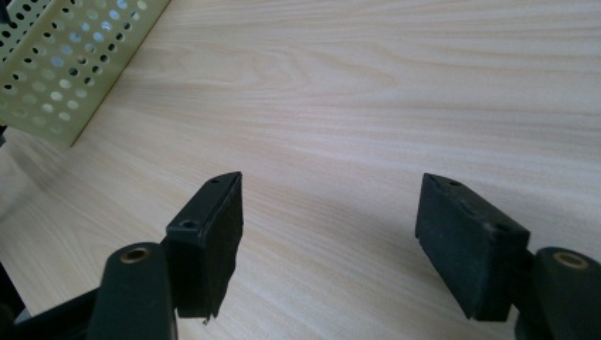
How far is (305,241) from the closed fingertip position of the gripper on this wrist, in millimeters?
49

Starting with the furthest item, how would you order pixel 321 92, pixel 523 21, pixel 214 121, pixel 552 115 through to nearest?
pixel 214 121
pixel 321 92
pixel 523 21
pixel 552 115

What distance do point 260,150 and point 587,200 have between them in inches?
6.04

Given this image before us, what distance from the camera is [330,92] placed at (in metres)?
0.184

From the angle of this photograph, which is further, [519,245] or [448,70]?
[448,70]

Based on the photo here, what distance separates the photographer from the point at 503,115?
13.1 centimetres

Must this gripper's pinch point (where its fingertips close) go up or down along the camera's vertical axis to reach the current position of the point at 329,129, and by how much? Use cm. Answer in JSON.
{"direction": "up", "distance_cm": 2.9}

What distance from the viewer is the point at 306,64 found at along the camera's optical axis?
205mm

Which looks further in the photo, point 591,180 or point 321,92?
point 321,92

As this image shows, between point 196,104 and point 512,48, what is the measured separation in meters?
0.213

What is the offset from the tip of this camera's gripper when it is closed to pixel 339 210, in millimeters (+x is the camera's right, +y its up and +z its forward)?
(10, -13, 38)

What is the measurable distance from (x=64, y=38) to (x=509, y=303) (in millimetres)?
394

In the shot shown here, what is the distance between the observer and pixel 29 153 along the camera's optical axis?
1.280ft

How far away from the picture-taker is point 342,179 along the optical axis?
0.513ft

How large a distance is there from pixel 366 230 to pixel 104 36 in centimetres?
34.5

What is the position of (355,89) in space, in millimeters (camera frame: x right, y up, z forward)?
(32, 46, 177)

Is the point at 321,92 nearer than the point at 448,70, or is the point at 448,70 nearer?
the point at 448,70

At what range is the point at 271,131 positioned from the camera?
0.641 ft

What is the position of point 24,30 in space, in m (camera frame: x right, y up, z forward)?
(-0.370, 0.187, 0.412)

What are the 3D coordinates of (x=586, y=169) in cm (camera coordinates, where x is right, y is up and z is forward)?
(10.2, 0.0, 11.0)

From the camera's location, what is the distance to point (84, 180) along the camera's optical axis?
28.9 cm

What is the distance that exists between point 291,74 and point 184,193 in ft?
0.358

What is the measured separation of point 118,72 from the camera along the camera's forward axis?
1.135 feet

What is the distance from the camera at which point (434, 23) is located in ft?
0.550

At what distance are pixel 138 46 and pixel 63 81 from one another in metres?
0.087

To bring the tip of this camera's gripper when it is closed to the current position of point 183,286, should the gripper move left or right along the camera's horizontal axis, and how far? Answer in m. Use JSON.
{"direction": "left", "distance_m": 0.035}

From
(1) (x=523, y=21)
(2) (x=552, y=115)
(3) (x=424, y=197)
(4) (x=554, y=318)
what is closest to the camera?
(4) (x=554, y=318)
